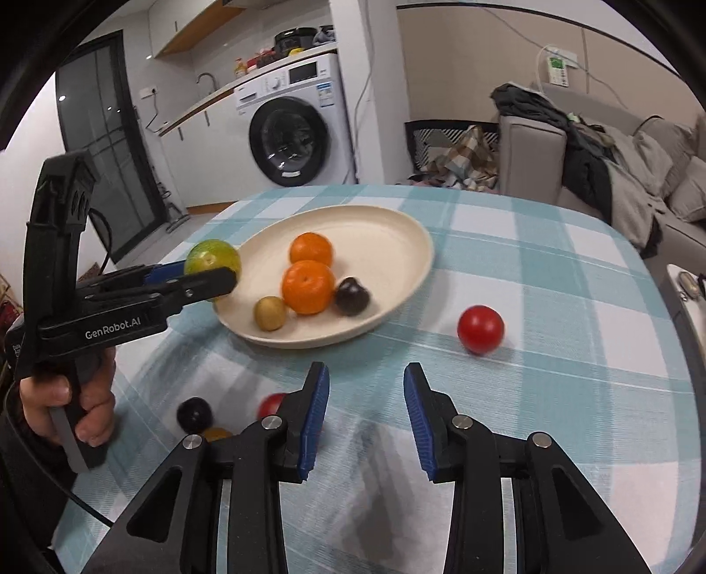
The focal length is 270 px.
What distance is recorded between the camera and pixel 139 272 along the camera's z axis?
161 mm

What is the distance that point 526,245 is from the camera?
0.256 m

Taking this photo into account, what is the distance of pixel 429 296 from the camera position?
21.8 cm

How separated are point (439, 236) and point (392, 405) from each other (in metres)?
0.198

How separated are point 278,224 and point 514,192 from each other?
0.916m

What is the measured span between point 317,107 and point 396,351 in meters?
1.310

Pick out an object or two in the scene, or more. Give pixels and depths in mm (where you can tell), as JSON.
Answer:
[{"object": "red fruit", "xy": [272, 404]}, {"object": "teal checked cloth", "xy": [552, 309], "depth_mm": 187}, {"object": "red tomato", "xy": [480, 329], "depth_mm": 157}, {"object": "plate", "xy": [388, 234], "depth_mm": 281}, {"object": "small yellow-brown fruit", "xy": [270, 313], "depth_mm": 193}, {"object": "yellowish fruit", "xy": [217, 433]}]

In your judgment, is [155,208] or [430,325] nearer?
[430,325]

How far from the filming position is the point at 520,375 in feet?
0.503

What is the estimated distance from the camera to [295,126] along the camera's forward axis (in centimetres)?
126.1

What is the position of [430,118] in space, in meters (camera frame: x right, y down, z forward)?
(0.471, -1.319, 1.546)

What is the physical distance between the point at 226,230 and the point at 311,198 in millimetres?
148

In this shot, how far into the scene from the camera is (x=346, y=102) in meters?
1.009

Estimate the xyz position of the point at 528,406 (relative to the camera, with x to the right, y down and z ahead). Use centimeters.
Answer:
(10.2, 6.4, 13.7)

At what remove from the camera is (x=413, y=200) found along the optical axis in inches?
14.24

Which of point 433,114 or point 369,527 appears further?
point 433,114

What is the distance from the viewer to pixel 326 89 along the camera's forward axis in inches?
37.55

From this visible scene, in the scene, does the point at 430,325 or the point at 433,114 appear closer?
the point at 430,325
